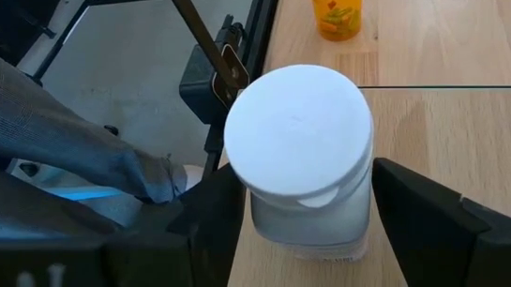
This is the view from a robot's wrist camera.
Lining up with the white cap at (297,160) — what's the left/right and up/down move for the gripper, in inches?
0.3 to the left and 0.8 up
